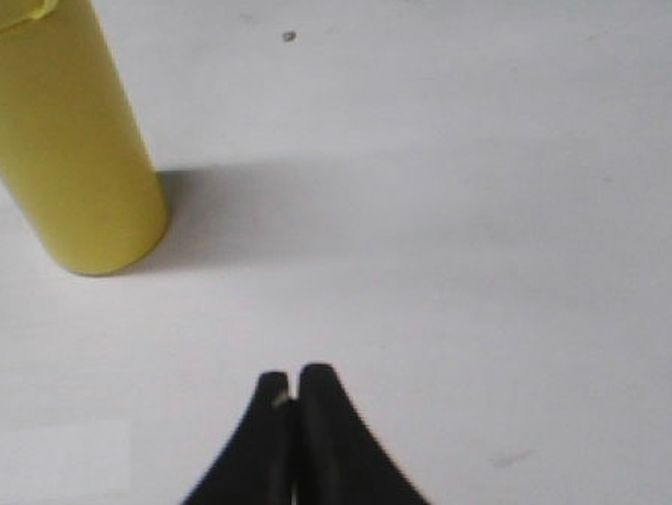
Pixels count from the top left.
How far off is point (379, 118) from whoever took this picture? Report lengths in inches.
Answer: Point (379, 118) sits about 15.9 in away.
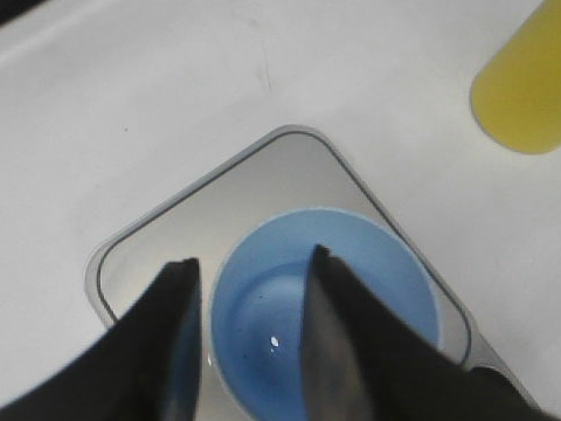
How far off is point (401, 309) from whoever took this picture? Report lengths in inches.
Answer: Point (401, 309) sits about 8.2 in away.
